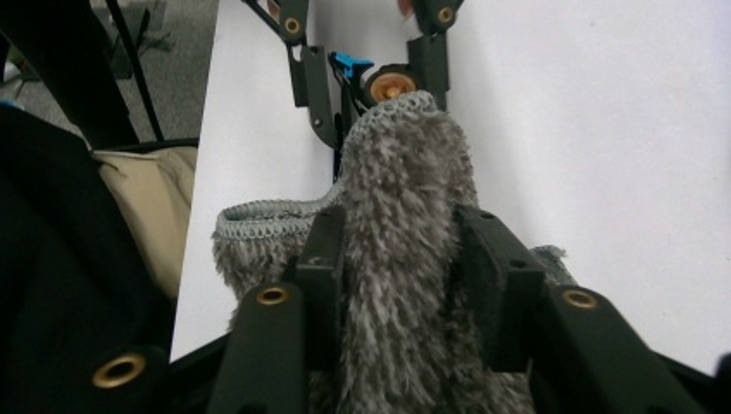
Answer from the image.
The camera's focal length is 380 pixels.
quick q: the sock located at (400, 192) under 4cm from the cam? Write 1 for yes and 0 for no. 0
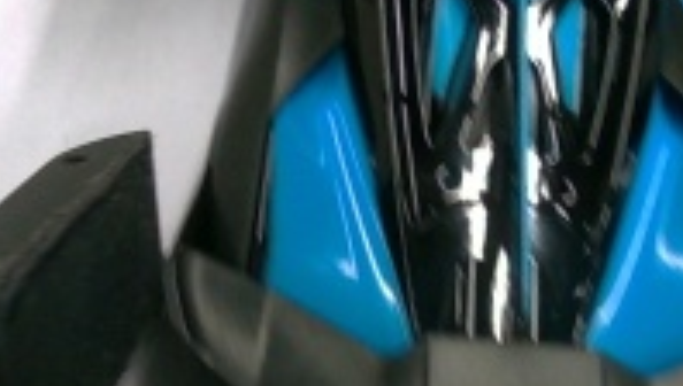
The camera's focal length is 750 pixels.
quick q: the car located at (515, 77) under 10cm from the cam? Write 1 for yes and 0 for no. 1
